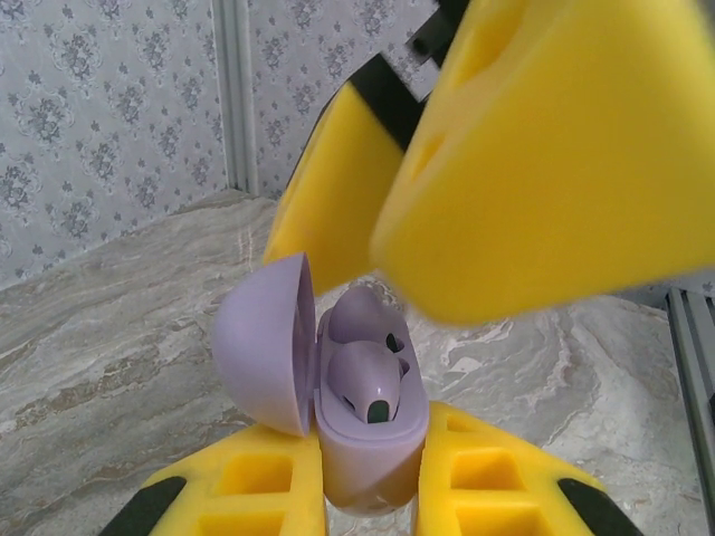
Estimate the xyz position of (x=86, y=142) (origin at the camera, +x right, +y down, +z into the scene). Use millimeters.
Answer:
(-343, -161, 554)

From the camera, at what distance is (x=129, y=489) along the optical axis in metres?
0.311

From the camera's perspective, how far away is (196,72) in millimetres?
686

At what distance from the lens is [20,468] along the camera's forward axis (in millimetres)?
317

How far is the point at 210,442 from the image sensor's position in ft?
1.141

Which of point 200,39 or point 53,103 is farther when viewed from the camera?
point 200,39

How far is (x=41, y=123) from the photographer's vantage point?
500 millimetres

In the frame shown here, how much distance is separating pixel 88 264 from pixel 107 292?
0.075m

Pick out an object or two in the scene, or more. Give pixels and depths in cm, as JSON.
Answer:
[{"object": "lid", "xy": [263, 342], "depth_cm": 6.5}, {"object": "lilac charging case", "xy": [371, 457], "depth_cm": 6.6}]

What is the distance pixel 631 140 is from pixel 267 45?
0.770 m

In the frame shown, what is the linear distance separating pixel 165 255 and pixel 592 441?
1.726 ft

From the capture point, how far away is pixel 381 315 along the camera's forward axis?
0.284 ft

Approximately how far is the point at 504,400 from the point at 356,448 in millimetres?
383

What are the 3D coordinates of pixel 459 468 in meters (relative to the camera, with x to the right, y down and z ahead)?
(0.016, 0.031, 0.067)

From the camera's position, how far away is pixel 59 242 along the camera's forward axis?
0.557 m

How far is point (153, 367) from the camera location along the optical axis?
0.410 meters

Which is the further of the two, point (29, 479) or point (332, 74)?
point (332, 74)
